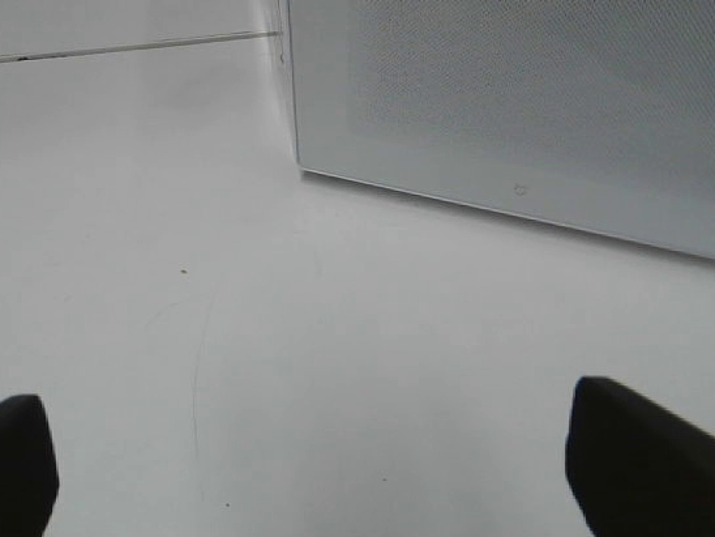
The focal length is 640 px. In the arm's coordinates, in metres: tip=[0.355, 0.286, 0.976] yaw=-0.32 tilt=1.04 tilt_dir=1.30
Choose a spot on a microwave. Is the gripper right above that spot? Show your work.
Microwave: pixel (579, 114)
Going straight down, the gripper lands: below the picture
Error right in the picture ≈ 0.147 m
Error up in the picture ≈ 0.262 m
Picture right, in the arm's axes = (cos(yaw), sin(yaw)) = (cos(-0.32), sin(-0.32)) = (0.949, -0.315)
Picture up, in the arm's axes = (-sin(yaw), cos(yaw)) = (0.315, 0.949)
Move = error right × picture right + error up × picture up = 0.147 × (0.949, -0.315) + 0.262 × (0.315, 0.949) = (0.222, 0.202) m
New position = tip + move = (0.355, 0.286) + (0.222, 0.202) = (0.577, 0.488) m
Distance to move = √(0.222² + 0.202²) = 0.300 m
Lined up (within 0.02 m)? 0.300 ≥ 0.02, so no
